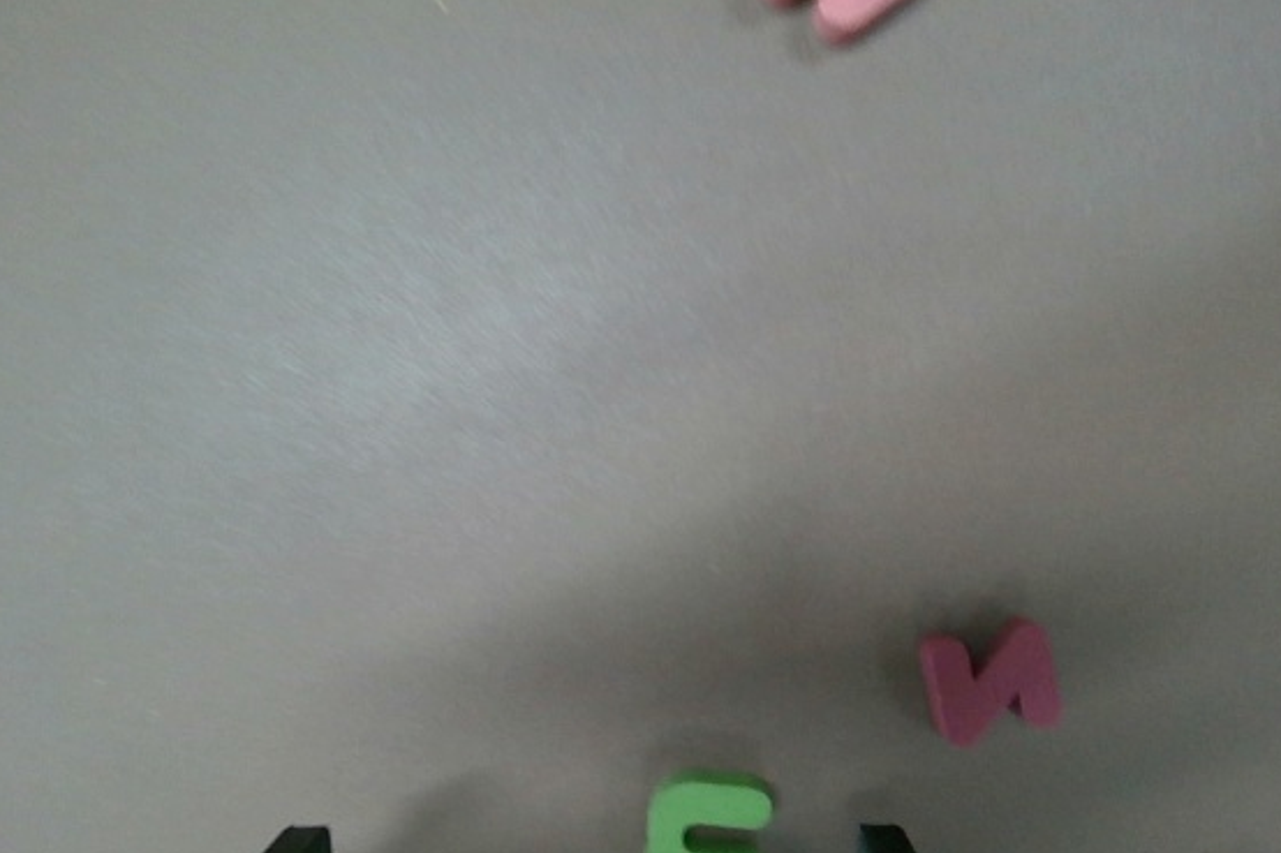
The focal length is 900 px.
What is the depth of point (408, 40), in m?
0.18
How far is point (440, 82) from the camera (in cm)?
18.0
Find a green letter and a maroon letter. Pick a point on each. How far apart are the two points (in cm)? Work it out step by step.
Green letter: pixel (671, 840), depth: about 18.1 cm
Maroon letter: pixel (990, 683), depth: about 18.0 cm
Gap across the image: about 7.2 cm
Depth gap = 18.1 - 18.0 = 0.1 cm
Straight-line distance = sqrt(gap across the image^2 + depth gap^2) = sqrt(7.2^2 + 0.1^2) = 7.2 cm
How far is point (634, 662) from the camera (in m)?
0.18
